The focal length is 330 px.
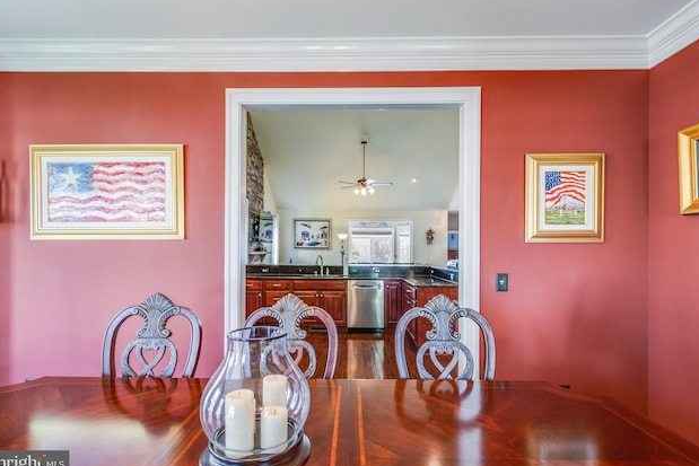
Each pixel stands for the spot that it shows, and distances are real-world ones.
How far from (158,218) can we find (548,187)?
242 centimetres

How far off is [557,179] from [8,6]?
124 inches

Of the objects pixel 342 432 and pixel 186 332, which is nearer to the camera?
pixel 342 432

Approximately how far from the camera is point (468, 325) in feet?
6.73

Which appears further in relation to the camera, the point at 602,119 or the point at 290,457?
the point at 602,119

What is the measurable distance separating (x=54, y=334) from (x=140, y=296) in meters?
0.58

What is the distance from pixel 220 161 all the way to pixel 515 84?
6.26 ft

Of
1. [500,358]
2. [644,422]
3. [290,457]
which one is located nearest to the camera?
[290,457]

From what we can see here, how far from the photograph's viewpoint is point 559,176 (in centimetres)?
203

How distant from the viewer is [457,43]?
78.8 inches

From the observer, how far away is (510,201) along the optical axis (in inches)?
80.9

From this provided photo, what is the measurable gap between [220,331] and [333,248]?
19.9 ft

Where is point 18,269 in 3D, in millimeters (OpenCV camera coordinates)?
(-2079, 228, 2105)

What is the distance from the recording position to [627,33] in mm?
1926

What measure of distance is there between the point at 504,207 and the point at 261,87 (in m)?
1.70

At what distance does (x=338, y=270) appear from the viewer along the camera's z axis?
19.4 feet

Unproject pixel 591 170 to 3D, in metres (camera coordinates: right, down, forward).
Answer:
(1.48, -0.38, 2.02)

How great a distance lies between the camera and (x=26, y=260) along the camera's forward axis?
2105mm

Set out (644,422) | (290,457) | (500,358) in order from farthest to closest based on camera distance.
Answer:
(500,358) → (644,422) → (290,457)

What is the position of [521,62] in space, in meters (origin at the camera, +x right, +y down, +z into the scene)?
(1.06, -1.05, 2.04)

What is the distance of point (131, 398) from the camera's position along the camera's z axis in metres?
1.19

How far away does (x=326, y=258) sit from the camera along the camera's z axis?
817 centimetres

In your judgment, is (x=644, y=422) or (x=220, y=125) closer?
(x=644, y=422)
